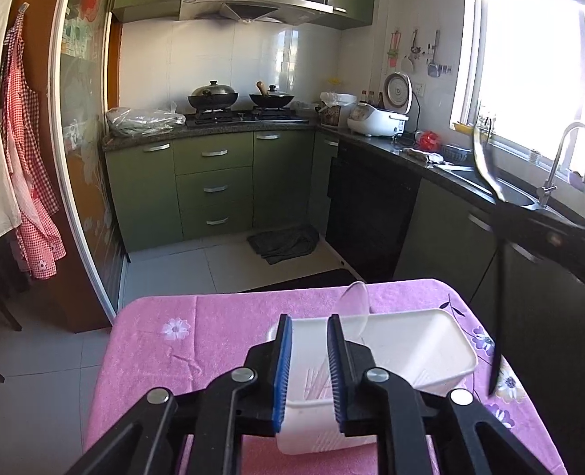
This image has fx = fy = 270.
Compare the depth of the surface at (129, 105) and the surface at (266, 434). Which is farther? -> The surface at (129, 105).
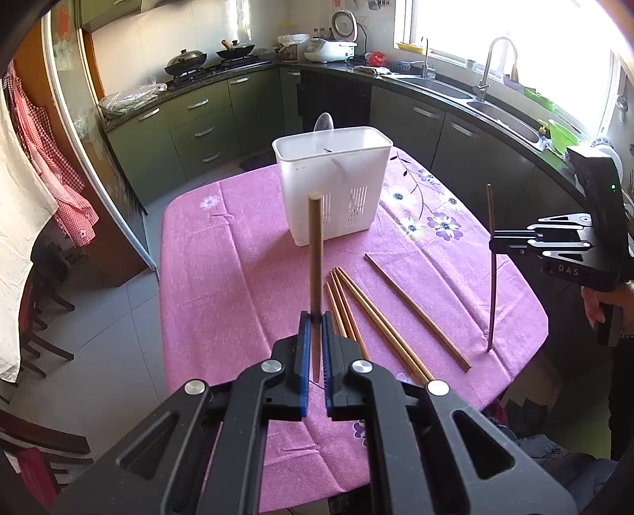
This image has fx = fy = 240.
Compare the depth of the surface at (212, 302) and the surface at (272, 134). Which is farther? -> The surface at (272, 134).
